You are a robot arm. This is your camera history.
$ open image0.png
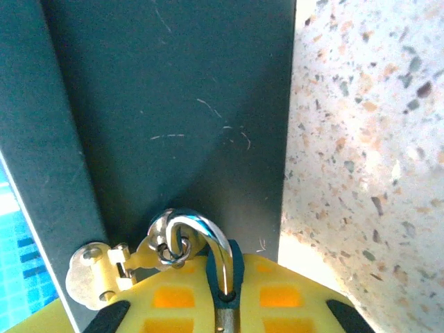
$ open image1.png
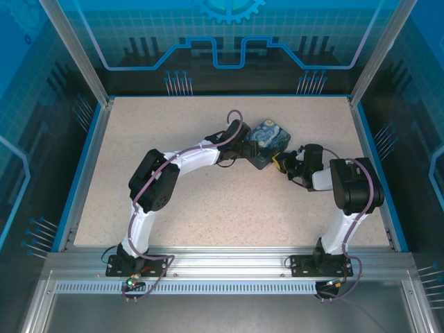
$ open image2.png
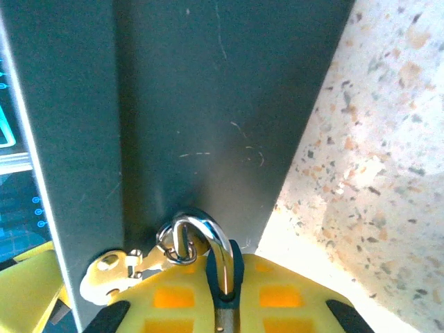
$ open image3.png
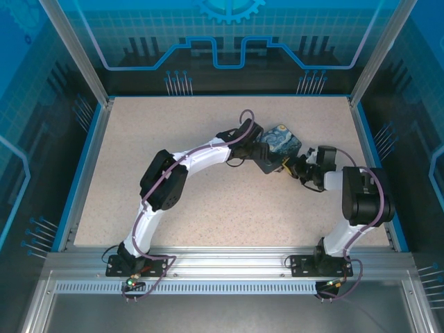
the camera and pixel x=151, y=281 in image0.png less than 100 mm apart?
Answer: yep
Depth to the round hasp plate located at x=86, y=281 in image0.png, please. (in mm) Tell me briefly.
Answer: Approximately 78 mm.
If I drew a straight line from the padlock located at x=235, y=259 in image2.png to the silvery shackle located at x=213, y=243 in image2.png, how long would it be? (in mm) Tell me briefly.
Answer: Just about 15 mm.
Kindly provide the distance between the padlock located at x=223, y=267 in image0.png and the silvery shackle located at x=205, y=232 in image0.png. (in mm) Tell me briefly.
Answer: I get 11 mm.
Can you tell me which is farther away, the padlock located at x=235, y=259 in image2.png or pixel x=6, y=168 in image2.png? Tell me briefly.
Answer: Pixel x=6, y=168 in image2.png sits farther back.
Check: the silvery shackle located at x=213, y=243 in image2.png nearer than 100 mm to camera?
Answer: yep
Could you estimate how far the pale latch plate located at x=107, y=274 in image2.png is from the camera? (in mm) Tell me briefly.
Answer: About 77 mm from the camera.
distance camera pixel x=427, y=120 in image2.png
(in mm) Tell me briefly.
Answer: Around 61 mm.
